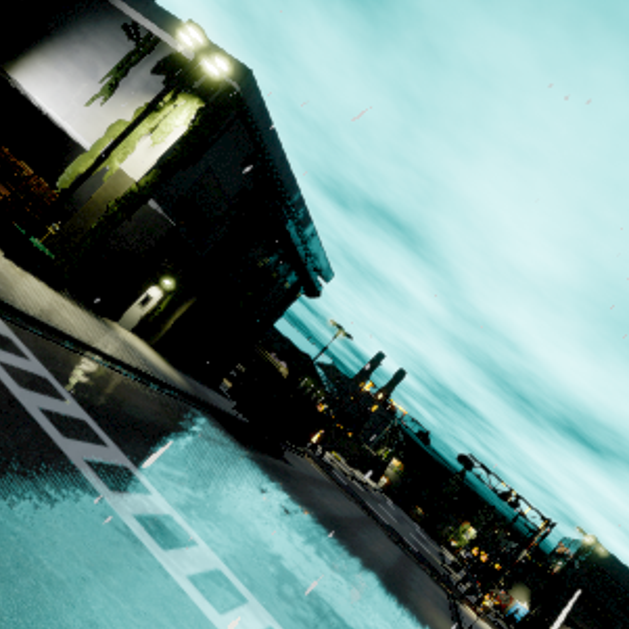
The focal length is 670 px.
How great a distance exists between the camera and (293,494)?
99.2ft

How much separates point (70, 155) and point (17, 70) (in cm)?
439

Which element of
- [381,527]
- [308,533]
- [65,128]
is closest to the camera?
[308,533]

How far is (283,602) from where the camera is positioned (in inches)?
558

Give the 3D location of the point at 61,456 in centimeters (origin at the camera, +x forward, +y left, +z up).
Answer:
(1111, 431, -240)

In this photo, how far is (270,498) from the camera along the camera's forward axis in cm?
2433

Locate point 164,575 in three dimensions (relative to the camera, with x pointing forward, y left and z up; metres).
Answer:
(10.27, 2.36, -4.03)

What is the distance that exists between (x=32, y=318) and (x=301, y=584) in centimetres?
978

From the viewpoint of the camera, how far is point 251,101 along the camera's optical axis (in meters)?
25.1

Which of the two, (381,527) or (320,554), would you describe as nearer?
(320,554)

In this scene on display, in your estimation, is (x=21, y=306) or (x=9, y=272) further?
(x=9, y=272)

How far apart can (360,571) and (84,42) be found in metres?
23.9

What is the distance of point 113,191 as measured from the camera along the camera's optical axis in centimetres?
2391

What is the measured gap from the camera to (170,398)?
84.9ft

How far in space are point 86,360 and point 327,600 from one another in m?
9.52

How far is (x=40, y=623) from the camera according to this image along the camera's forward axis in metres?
6.65

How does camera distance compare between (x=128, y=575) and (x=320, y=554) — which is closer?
(x=128, y=575)

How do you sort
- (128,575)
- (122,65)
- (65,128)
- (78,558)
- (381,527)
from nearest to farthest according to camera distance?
1. (78,558)
2. (128,575)
3. (122,65)
4. (65,128)
5. (381,527)

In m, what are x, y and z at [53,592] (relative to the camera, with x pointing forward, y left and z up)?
(7.34, 2.93, -3.10)

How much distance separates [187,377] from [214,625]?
24.6 meters

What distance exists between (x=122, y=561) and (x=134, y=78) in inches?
834

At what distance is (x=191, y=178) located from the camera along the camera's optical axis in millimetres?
27216

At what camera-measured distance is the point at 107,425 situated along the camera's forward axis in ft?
49.7
